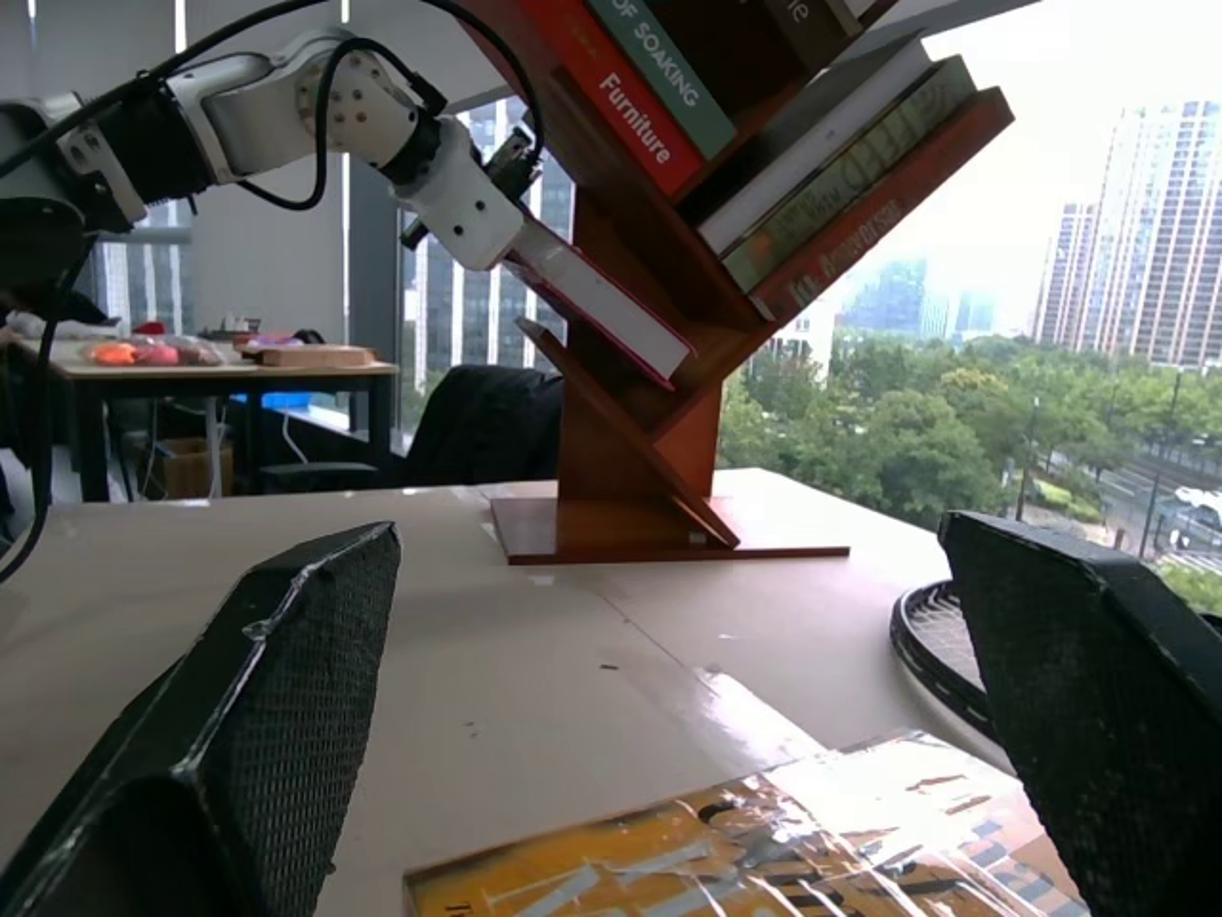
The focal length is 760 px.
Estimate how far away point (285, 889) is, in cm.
6.6
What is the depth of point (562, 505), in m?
0.665
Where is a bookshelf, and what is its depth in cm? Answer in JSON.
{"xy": [638, 440], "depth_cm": 55.6}
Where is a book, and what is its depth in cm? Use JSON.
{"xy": [944, 90], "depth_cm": 50.7}
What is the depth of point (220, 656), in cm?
6.4
